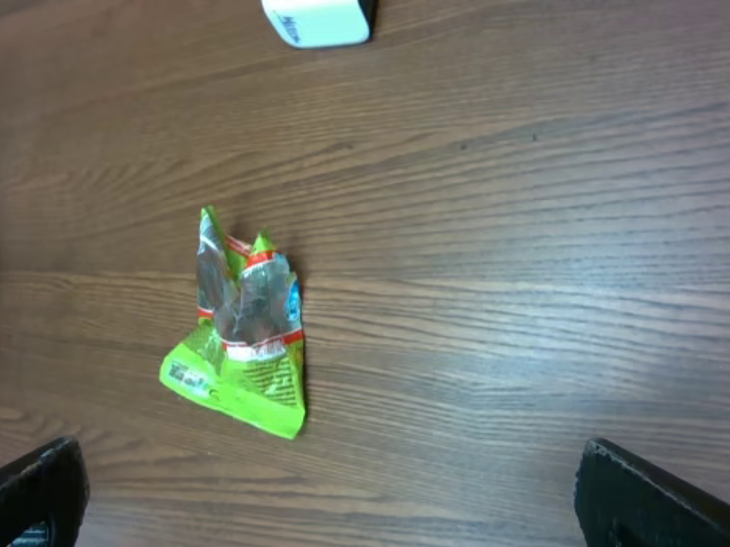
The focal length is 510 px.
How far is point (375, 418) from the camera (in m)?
0.394
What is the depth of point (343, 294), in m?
0.422
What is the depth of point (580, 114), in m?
0.361
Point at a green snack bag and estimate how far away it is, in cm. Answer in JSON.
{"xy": [233, 366], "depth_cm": 40.9}
